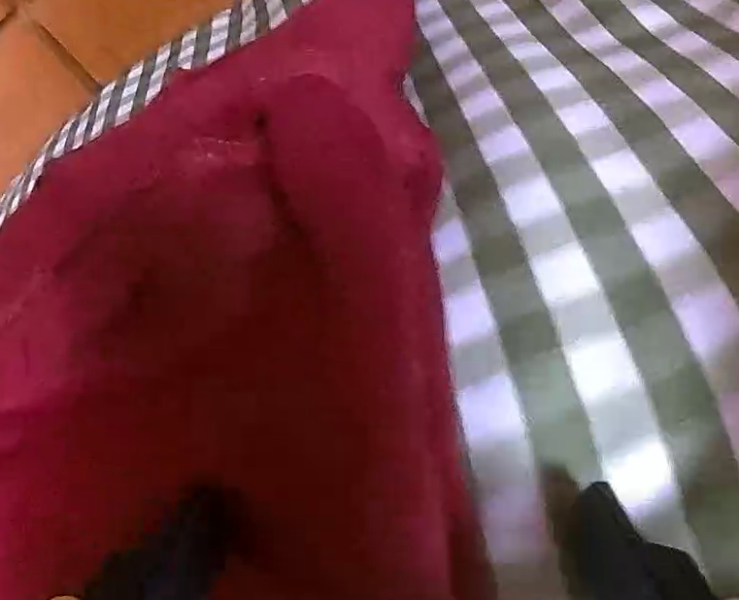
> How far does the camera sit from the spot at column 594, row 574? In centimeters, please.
Close to 9.9 cm.
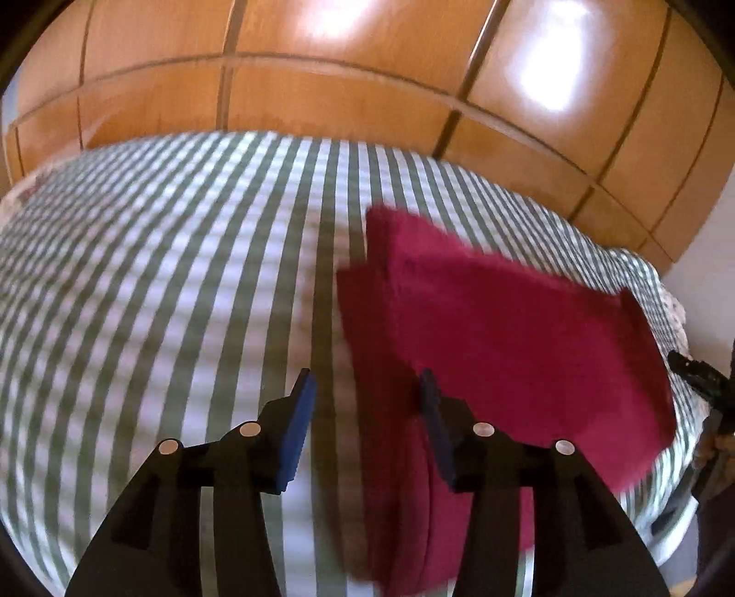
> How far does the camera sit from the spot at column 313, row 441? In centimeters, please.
Close to 13.8 cm.
